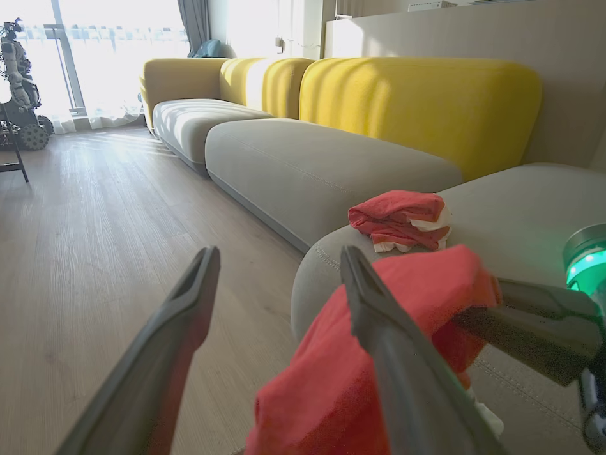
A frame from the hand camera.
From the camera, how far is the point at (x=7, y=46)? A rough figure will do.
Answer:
2.16 meters.
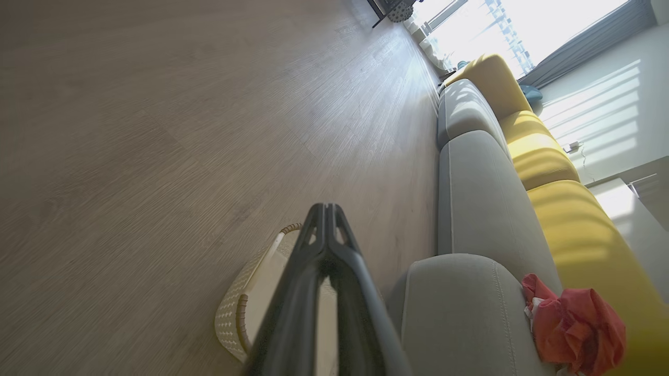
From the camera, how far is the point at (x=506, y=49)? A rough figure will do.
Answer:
3.19 meters.
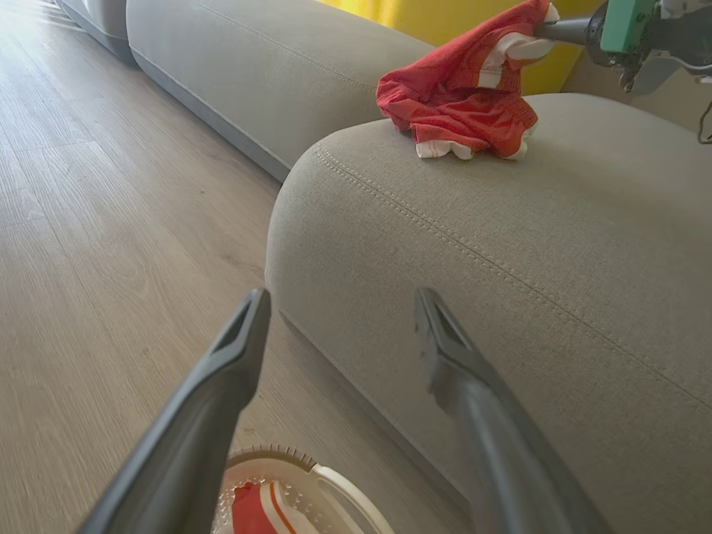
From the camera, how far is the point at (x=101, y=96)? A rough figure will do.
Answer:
1.15 meters.
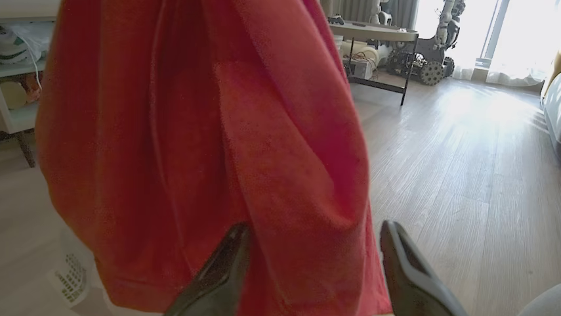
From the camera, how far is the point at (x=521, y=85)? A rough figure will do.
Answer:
3.14 meters.
